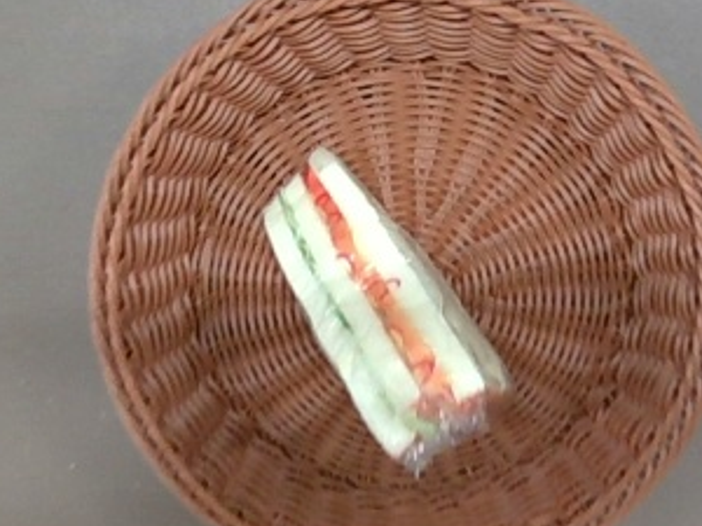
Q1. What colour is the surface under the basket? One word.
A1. Grey

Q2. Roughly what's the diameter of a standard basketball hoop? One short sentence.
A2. A standard basketball hoop is about 46 cm (18 inches) in diameter.

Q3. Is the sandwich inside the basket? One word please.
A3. Yes

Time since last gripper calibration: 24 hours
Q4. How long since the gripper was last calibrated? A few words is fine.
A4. 24 hours

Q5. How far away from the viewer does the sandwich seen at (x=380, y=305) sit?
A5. 37.4 cm

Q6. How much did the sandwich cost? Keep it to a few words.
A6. Can't tell from the photo

